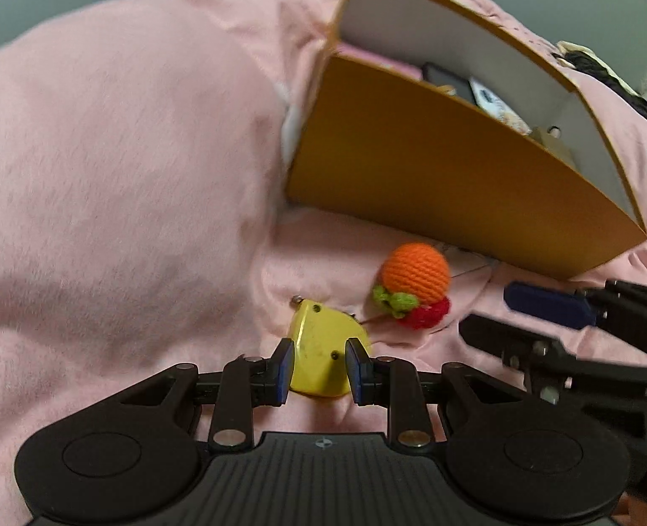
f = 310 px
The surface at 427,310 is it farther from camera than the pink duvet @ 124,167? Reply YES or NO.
YES
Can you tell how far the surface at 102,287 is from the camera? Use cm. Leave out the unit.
8.1
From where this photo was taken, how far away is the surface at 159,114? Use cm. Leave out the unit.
10.1
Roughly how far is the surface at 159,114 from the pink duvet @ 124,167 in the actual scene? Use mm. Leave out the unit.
29
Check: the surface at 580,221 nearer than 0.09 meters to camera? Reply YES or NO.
NO
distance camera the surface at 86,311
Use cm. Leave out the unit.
7.7
